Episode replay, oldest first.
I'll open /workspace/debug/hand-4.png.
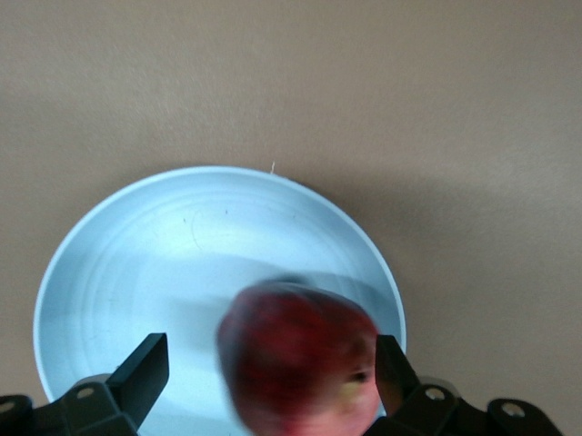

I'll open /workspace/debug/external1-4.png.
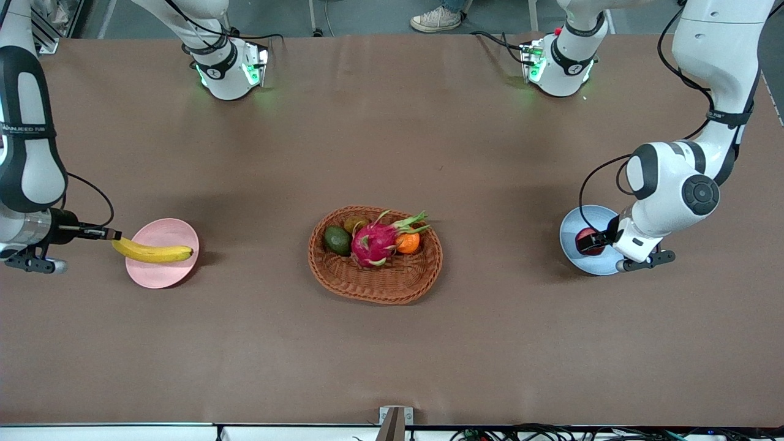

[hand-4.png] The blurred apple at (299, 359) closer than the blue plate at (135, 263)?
yep
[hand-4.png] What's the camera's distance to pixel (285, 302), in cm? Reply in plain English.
The distance from the camera to pixel (285, 302) is 16.2 cm.
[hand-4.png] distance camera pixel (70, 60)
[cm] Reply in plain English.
Looking through the camera, pixel (70, 60) is about 18.4 cm away.
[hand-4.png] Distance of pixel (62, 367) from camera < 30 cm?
yep
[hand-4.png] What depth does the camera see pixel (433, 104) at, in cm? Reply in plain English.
Pixel (433, 104) is at a depth of 19.4 cm.
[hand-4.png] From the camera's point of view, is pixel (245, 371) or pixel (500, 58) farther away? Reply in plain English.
Of the two, pixel (500, 58) and pixel (245, 371), the farther is pixel (500, 58).
